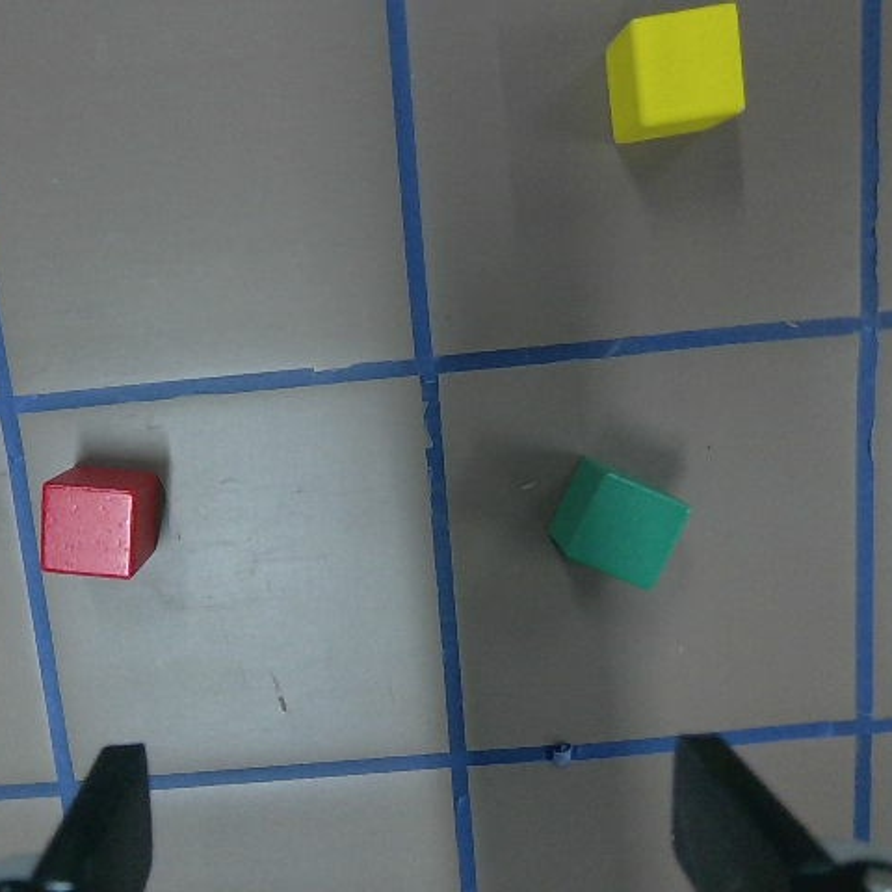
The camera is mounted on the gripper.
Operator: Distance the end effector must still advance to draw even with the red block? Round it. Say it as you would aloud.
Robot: Twenty-nine centimetres
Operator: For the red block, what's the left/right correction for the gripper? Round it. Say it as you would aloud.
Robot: Left fourteen centimetres
